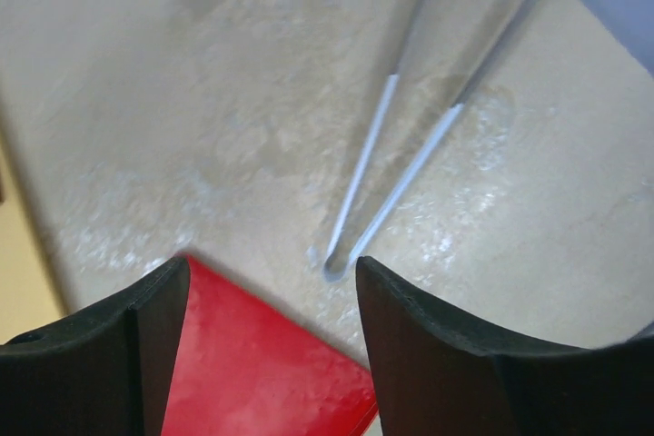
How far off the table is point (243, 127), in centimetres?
It's 0.0 cm up.
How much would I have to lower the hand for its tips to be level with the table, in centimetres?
The drop is 14.8 cm.
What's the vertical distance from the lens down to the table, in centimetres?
It's 29.3 cm up.
